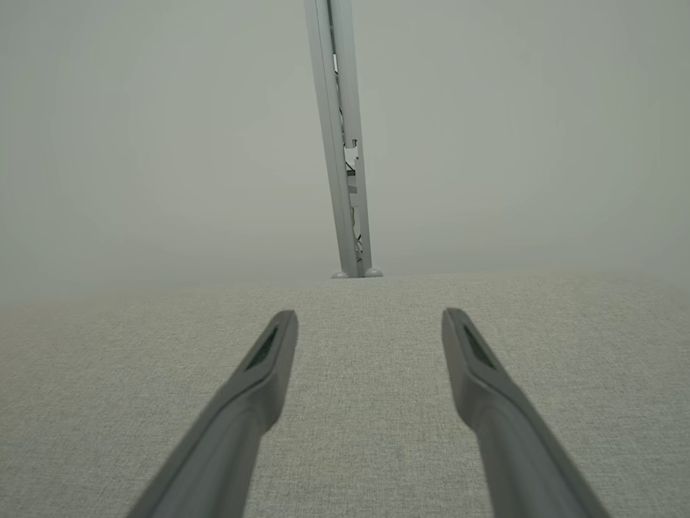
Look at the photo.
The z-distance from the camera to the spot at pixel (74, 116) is 70.0 cm.
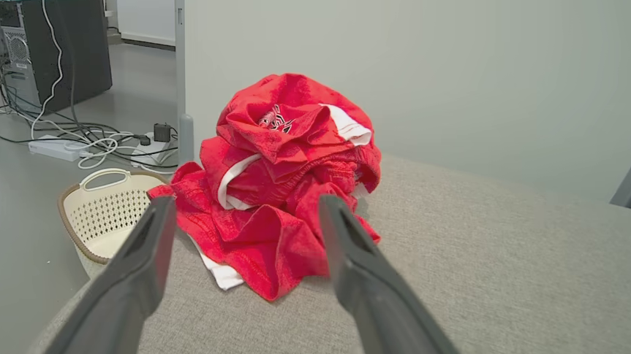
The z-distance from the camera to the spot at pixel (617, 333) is 27.9 cm.
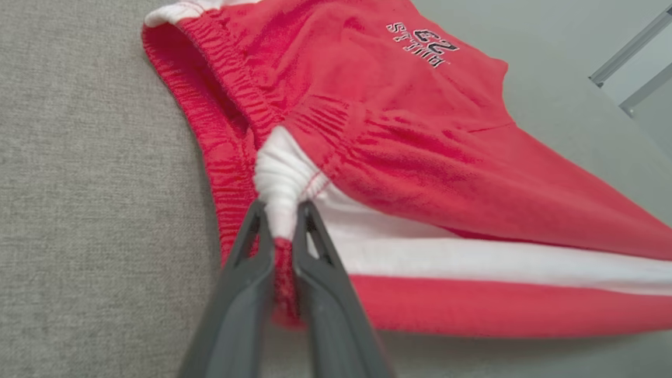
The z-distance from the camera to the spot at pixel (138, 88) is 17.0 cm.
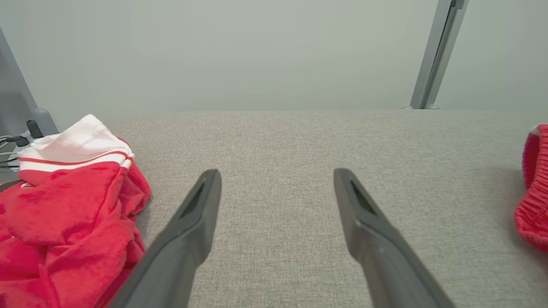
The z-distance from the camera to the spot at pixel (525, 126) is 36.3 cm.
